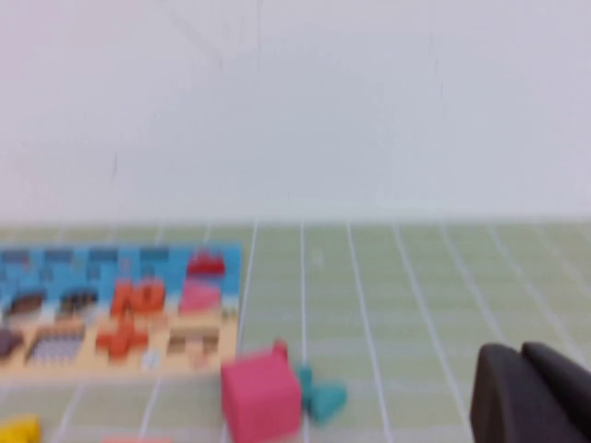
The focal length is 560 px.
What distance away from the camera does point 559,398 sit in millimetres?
90

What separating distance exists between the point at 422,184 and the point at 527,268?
5.52 inches

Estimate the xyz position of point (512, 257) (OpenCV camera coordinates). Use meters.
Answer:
(0.211, 0.028, 0.530)

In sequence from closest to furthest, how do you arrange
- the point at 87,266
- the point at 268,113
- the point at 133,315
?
the point at 133,315, the point at 87,266, the point at 268,113

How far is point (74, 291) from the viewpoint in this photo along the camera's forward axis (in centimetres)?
45.9

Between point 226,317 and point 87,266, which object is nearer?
point 226,317

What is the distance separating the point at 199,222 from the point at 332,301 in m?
0.20

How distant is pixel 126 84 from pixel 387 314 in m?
0.33

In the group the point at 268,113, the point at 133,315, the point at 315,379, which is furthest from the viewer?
the point at 268,113

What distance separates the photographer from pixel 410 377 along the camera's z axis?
37.6 cm

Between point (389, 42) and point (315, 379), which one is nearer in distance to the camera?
point (315, 379)

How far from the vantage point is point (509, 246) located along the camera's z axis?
55.0cm

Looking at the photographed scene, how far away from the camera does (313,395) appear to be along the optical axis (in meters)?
0.34

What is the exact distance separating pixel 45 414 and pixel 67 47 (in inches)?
13.53

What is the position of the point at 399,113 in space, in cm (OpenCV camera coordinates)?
(11.2, -11.6, 56.3)

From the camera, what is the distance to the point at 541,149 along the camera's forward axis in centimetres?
58.5

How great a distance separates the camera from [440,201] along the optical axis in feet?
1.99

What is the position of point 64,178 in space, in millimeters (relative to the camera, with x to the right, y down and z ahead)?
(-232, -51, 581)

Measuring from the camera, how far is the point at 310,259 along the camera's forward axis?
522mm

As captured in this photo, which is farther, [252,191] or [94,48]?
[252,191]

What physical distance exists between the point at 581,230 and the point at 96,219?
0.51 m

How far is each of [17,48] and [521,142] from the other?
503 mm

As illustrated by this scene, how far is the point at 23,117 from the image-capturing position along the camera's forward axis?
55.4 cm
